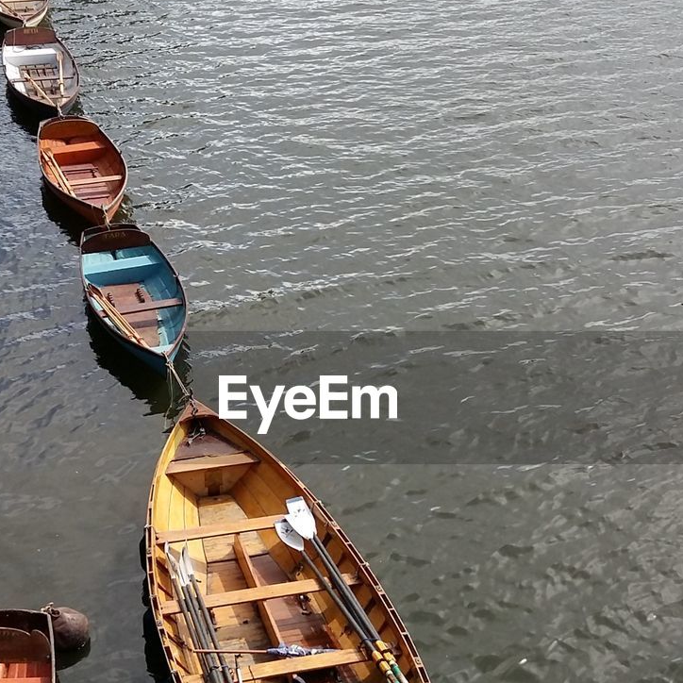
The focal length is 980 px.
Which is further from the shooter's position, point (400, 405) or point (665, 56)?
point (665, 56)

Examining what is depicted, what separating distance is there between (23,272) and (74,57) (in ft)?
47.3

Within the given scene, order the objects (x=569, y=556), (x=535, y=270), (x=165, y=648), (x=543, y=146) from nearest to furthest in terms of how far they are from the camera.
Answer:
(x=165, y=648), (x=569, y=556), (x=535, y=270), (x=543, y=146)

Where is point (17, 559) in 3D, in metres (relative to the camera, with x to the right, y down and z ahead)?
(-6.22, 4.20, 18.74)

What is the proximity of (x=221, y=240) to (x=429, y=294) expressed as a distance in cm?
635

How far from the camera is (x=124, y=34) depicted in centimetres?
3947

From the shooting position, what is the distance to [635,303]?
2510 centimetres

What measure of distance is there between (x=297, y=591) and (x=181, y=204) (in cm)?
1562

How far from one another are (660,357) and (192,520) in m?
11.9

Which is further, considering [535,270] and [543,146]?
[543,146]

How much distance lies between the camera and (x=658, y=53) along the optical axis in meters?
36.3

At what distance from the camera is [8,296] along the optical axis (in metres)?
25.8

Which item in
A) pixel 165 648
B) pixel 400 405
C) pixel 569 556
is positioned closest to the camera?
pixel 165 648

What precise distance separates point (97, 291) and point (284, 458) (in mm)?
6987

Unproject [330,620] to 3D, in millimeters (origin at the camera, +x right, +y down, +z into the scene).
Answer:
(-187, 4828, 16756)

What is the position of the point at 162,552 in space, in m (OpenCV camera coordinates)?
(-3.24, 3.83, 17.66)

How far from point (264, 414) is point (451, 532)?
5.42 meters

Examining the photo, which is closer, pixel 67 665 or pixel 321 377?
pixel 67 665

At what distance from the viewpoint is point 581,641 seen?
671 inches

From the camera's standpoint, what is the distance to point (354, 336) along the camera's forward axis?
24.5m

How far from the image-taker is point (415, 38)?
3831cm

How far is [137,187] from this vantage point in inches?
1190

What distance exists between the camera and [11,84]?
34254mm
